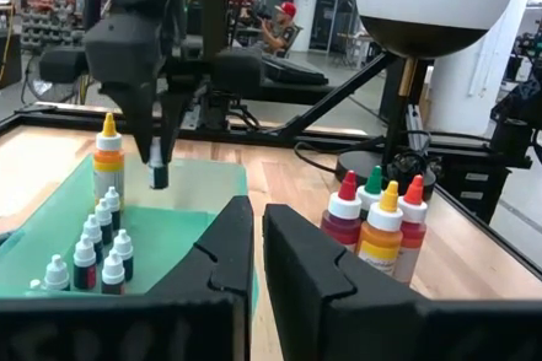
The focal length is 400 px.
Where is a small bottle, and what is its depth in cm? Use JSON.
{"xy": [379, 238], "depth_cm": 35.8}
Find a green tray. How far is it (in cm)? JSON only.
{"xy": [168, 215], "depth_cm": 57.6}
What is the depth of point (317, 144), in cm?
98.8
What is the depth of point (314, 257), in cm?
7.2
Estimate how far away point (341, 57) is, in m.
4.48
